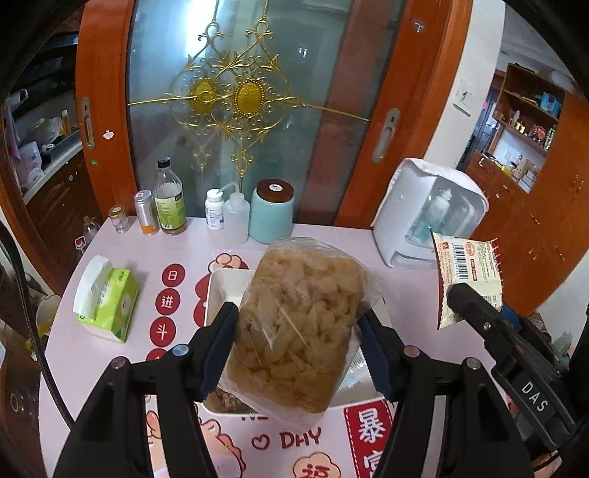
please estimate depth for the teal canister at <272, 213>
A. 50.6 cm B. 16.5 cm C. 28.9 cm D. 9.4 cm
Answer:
A
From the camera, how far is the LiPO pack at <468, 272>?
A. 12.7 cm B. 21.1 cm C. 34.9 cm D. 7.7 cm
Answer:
A
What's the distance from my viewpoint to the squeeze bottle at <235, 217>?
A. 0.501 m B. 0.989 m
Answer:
A
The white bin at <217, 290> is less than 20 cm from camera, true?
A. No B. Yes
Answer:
A
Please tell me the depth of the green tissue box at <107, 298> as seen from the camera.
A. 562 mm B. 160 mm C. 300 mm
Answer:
C
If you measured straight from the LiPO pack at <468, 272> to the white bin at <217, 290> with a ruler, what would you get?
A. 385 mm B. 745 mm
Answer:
A
